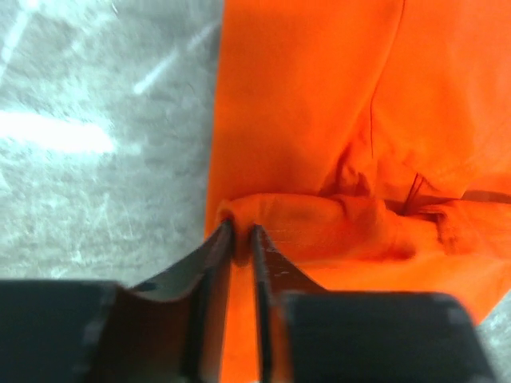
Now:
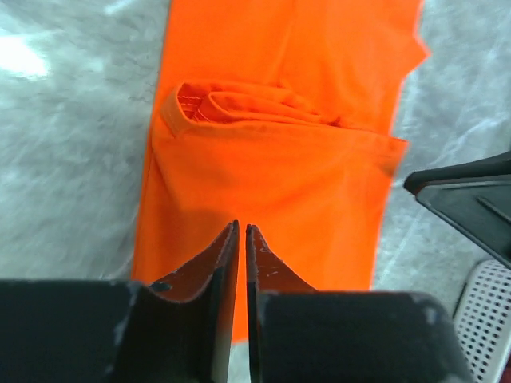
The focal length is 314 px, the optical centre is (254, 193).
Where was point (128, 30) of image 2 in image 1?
[162, 105]
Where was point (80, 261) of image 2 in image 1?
hidden
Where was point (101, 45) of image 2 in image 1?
[136, 129]
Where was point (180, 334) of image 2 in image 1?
on the gripper
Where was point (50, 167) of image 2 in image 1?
[108, 246]
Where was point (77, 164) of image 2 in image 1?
[131, 241]
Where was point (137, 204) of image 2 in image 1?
hidden
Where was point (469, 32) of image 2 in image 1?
out of view
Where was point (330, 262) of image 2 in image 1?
hidden
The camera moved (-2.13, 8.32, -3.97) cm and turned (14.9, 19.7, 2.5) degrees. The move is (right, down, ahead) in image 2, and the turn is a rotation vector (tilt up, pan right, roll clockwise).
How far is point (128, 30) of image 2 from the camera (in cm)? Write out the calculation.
Same point in image 1: (162, 105)
Lens distortion: small
Without the rotation = (162, 105) rotated by (-14.9, -19.7, -2.5) degrees = (30, 189)
Shift in y = 189 − 30 = 159 px
Pixels from centre = 189 − 193 = -4 px
Depth = (focal length × move down − pixels from centre × move ahead) / shift = (314 × 8.32 − (-4) × (-3.97)) / 159 = (2612.48 − 15.88) / 159 = 2596.6 / 159 = 16.3 cm
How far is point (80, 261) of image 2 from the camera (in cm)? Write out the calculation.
Same point in image 1: hidden, so can't triangulate
Depth ≈ 17.4 cm
